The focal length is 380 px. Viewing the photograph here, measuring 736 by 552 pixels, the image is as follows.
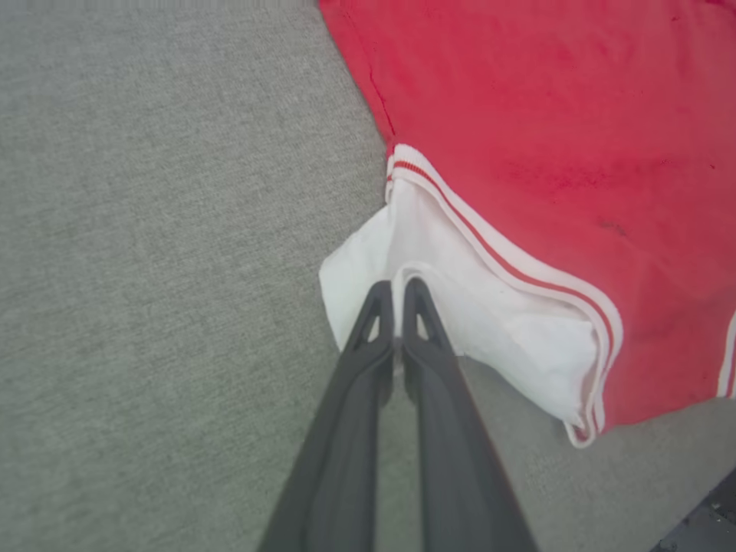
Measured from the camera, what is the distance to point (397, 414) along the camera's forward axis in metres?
0.142

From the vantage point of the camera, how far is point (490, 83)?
0.190 meters

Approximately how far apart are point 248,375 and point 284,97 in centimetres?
12.2

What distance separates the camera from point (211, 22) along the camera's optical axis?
0.613ft

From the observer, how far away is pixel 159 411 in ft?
0.435

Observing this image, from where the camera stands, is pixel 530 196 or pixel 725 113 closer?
pixel 530 196

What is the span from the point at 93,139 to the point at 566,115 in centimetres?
22.3

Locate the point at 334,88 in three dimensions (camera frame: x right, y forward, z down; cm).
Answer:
(-1.6, 17.8, -8.9)

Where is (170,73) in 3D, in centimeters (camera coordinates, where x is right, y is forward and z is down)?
(-8.9, 17.4, -9.1)

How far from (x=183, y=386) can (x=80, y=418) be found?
3.2cm

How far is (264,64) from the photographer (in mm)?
180

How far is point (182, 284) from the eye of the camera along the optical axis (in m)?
0.144

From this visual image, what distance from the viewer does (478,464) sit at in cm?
5.7

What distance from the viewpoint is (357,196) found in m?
0.162

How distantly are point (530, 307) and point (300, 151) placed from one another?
0.386 feet

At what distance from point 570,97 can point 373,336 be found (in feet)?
0.626

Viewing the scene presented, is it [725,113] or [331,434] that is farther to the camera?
[725,113]

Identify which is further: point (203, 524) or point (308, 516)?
point (203, 524)

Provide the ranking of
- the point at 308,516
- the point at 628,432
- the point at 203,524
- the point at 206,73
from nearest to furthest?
the point at 308,516, the point at 203,524, the point at 628,432, the point at 206,73

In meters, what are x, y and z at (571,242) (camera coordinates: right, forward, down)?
(0.092, 0.160, -0.015)

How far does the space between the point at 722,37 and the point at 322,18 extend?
0.292 meters

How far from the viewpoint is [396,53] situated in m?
0.186

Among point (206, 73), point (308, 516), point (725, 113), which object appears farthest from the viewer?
point (725, 113)
